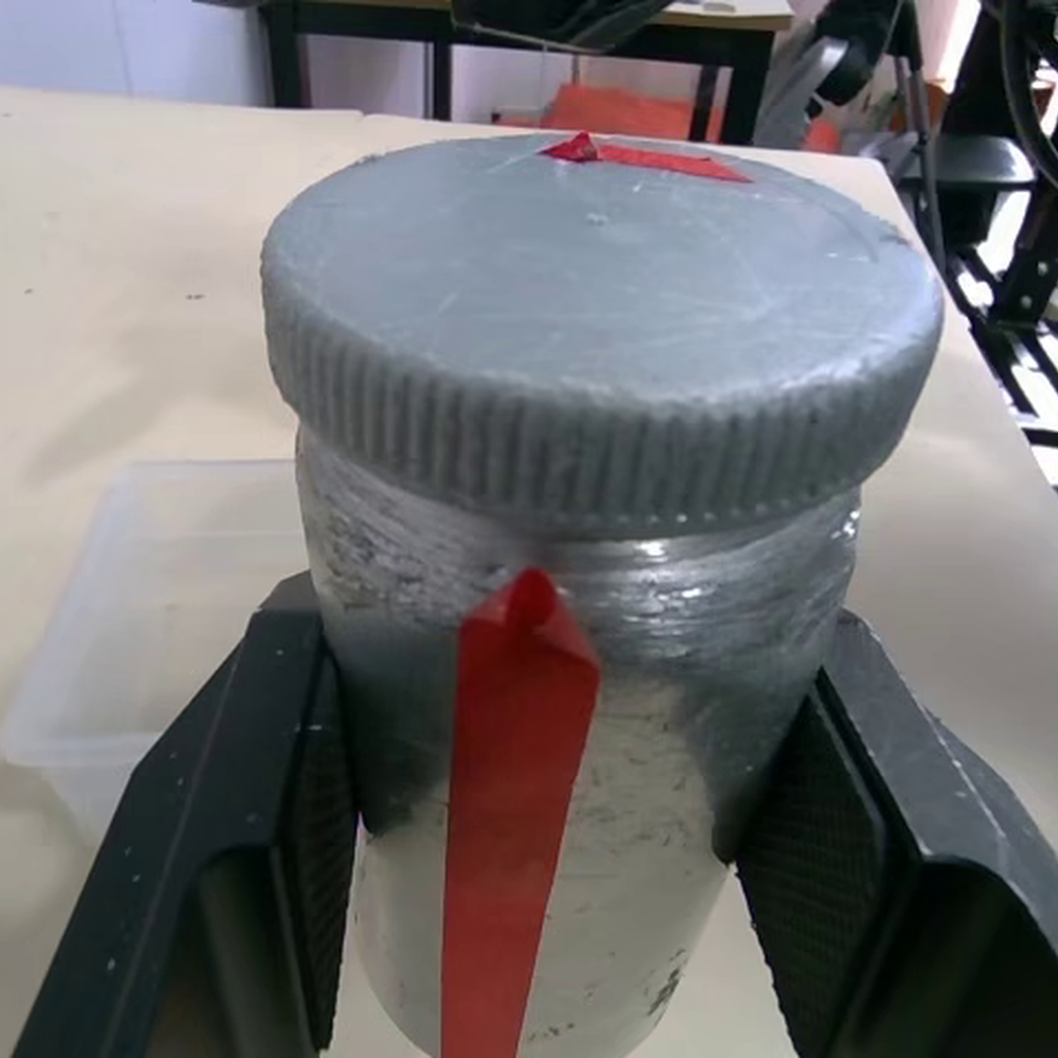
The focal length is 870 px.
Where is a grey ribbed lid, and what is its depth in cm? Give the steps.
Position in the image: (602, 347)
Endpoints: (262, 295), (925, 377)
Size in the image = √((925 − 262)² + (377 − 295)²) = 668 px
True size ≈ 4.6 cm
Depth = focal length × true size / size in the image = 870 × 4.6 / 668 = 6.0 cm
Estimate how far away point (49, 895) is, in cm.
19.3
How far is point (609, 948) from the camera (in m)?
0.08
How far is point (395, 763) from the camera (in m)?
0.07
